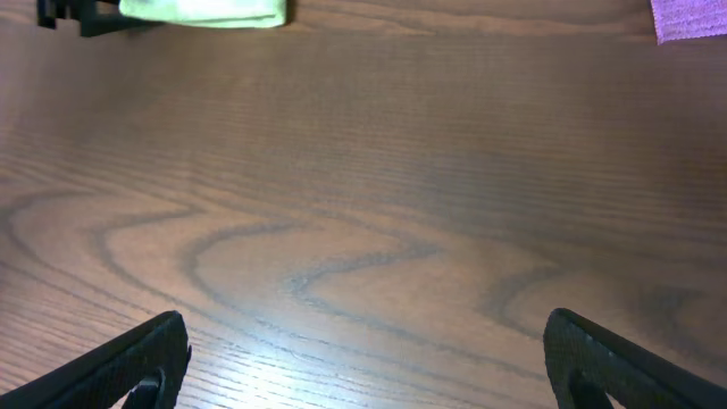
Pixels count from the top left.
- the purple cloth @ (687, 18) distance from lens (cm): 25.6
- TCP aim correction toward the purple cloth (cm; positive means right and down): +22.8, -8.2
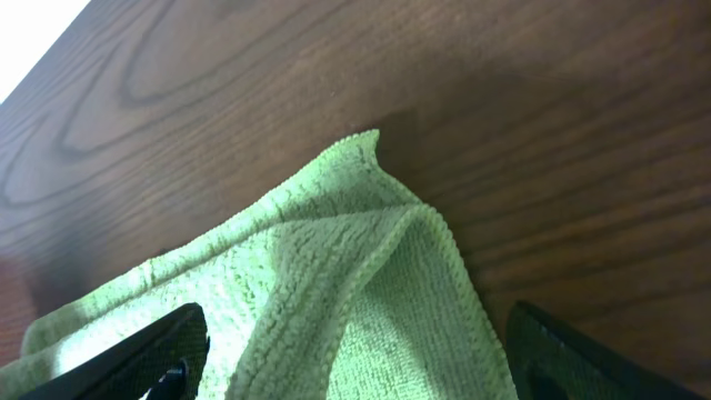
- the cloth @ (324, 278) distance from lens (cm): 9.9
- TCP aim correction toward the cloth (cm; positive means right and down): -0.7, -1.0
